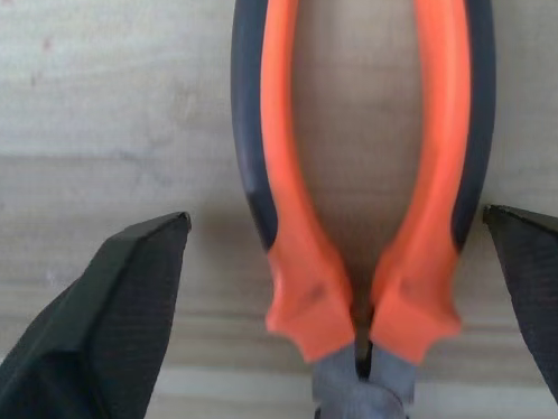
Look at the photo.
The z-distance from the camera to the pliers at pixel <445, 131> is 8.4 centimeters.
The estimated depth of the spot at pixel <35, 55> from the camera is 10.7 centimeters.
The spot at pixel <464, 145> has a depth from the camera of 8.4 centimeters.
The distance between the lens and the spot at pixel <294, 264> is 9.3 centimeters.
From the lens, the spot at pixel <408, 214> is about 9.3 centimeters away.
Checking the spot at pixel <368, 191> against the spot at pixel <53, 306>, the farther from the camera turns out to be the spot at pixel <368, 191>.
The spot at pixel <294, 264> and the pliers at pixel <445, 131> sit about 4.1 centimeters from each other.
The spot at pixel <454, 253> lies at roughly 9.0 centimeters from the camera.
